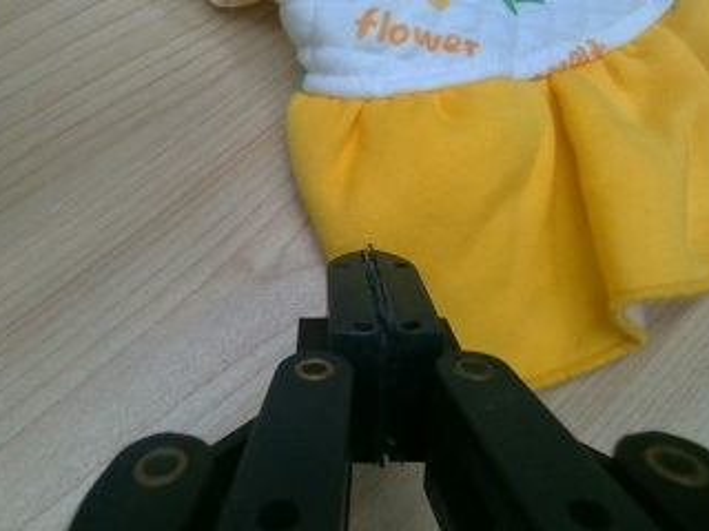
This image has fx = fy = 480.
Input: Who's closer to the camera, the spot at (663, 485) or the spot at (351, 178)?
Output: the spot at (663, 485)
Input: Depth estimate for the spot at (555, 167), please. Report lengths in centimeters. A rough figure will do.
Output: 13 cm
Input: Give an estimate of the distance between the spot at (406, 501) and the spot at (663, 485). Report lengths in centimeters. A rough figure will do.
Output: 6 cm
